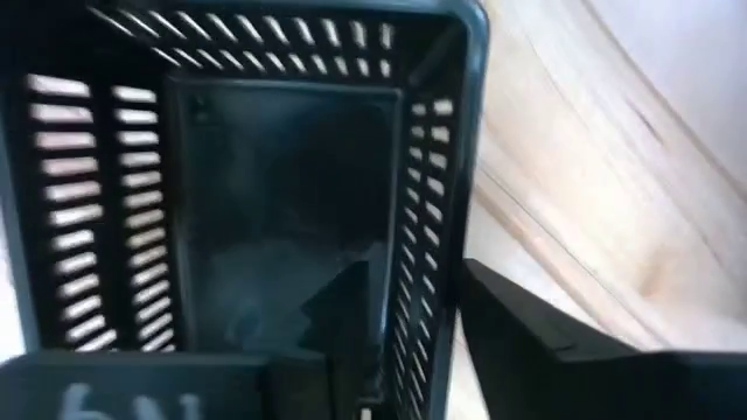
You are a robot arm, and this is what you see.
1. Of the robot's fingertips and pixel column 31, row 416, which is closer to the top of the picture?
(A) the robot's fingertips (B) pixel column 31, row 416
A
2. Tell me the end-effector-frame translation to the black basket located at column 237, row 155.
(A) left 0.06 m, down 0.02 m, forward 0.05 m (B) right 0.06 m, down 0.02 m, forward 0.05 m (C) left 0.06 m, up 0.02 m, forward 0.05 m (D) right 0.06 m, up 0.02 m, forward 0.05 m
C
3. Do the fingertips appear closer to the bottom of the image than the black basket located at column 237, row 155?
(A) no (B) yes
B
